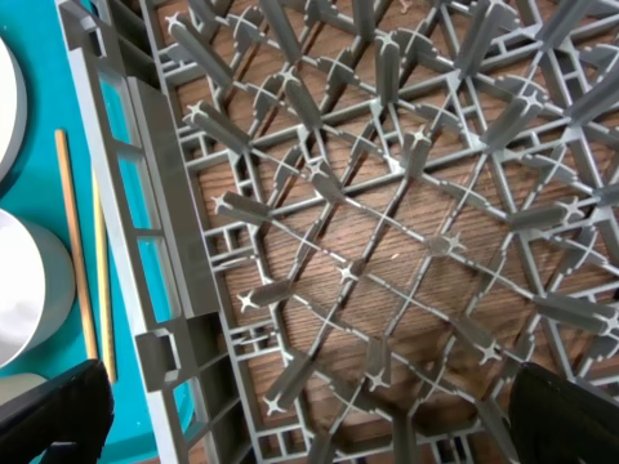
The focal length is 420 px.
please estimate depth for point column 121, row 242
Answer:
215 mm
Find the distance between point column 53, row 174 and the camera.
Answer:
338 mm
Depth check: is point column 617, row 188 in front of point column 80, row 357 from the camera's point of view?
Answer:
yes
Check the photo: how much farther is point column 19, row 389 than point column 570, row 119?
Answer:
44 mm
